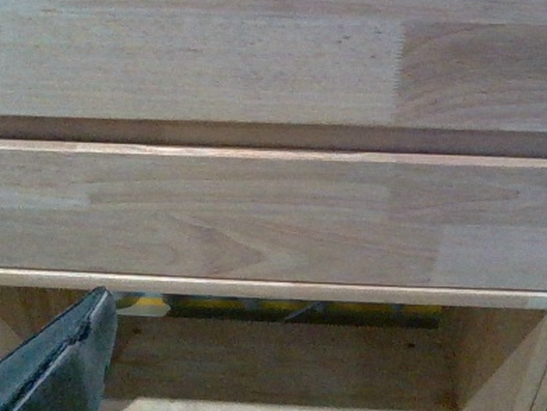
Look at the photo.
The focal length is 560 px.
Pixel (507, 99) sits 40 cm from the camera.
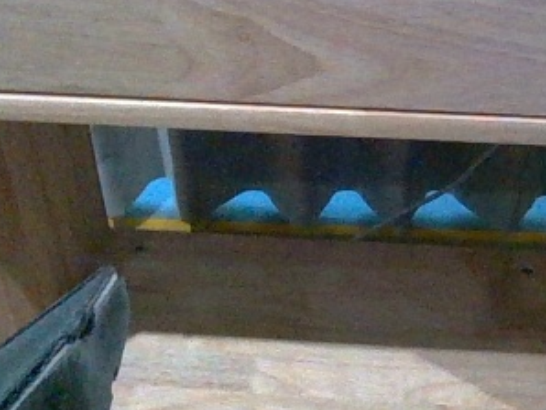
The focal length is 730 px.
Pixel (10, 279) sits 68 cm from the camera.
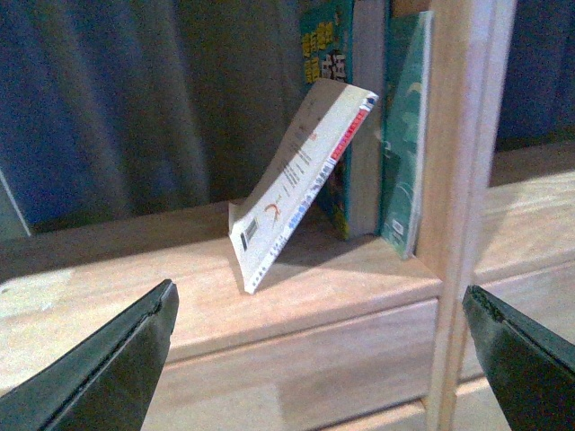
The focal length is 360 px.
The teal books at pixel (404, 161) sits 34 cm from the camera.
